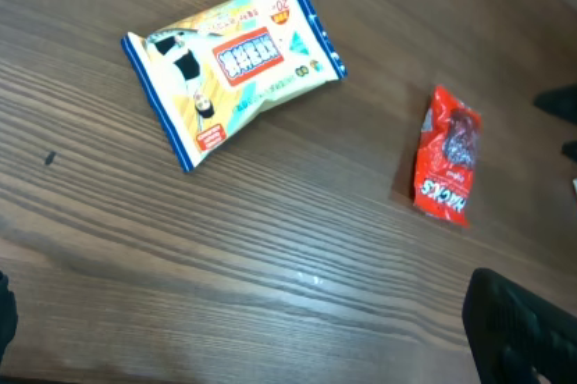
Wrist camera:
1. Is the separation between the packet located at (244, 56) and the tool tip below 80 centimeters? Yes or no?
Yes
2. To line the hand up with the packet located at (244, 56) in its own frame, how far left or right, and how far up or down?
0.3 centimeters to the right, 5.7 centimeters down
